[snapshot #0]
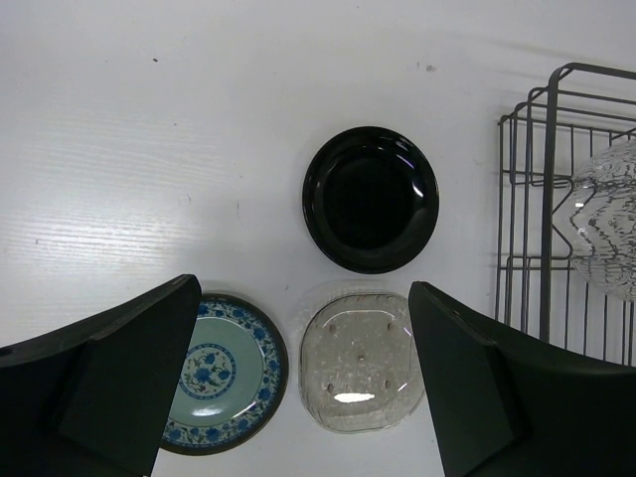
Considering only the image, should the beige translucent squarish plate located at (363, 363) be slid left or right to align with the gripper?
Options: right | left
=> left
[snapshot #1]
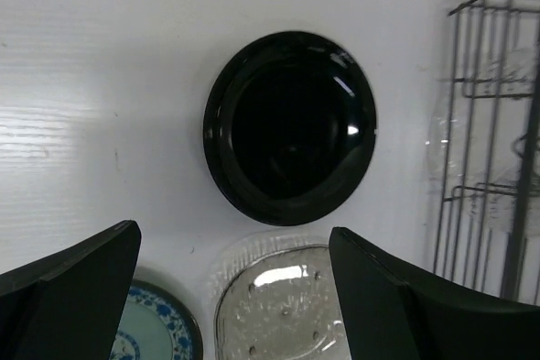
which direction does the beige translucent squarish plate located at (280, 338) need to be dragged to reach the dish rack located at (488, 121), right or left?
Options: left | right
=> right
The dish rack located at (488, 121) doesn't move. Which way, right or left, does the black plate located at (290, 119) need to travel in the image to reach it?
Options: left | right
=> right
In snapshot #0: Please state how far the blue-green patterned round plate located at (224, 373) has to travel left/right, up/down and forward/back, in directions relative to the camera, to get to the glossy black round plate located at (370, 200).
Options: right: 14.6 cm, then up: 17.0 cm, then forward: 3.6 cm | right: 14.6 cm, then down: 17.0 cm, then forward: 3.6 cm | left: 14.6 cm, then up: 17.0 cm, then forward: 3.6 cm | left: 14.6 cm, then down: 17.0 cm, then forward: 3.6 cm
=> right: 14.6 cm, then up: 17.0 cm, then forward: 3.6 cm
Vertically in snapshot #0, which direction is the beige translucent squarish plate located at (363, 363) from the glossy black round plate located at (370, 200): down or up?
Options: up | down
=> down
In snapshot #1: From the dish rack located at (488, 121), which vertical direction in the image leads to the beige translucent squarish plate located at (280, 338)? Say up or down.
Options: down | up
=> down
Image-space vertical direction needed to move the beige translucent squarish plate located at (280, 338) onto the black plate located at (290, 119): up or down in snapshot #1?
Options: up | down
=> up
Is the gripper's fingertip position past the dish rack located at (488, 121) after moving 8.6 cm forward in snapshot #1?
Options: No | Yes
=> No
